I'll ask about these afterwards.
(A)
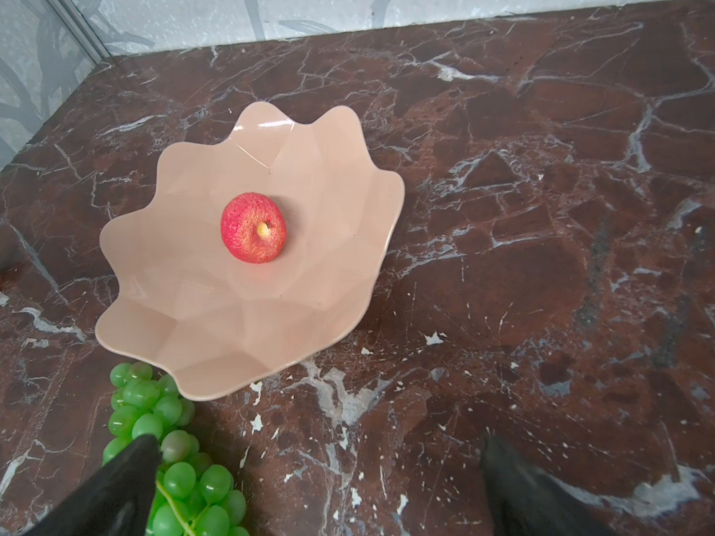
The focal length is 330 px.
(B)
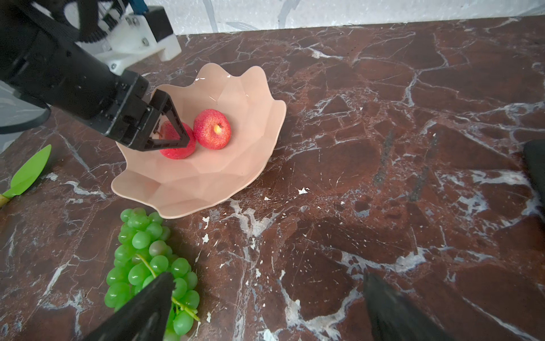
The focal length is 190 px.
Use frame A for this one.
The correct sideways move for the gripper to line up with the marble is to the right.
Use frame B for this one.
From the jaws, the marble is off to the right as seen in the photo.
